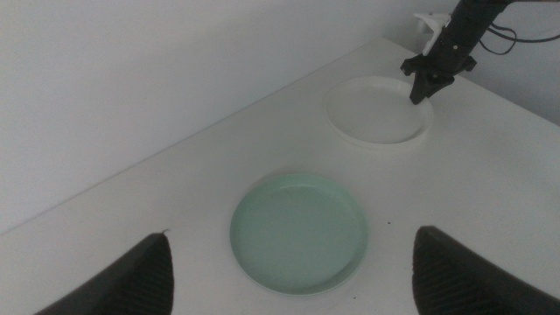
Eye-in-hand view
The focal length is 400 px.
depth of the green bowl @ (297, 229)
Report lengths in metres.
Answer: About 0.554 m.
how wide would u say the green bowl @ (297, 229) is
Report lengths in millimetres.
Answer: About 187 mm.
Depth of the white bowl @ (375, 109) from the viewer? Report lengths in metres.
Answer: About 0.713 m.
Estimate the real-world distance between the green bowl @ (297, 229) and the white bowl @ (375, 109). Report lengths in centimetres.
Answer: About 28.6 cm.
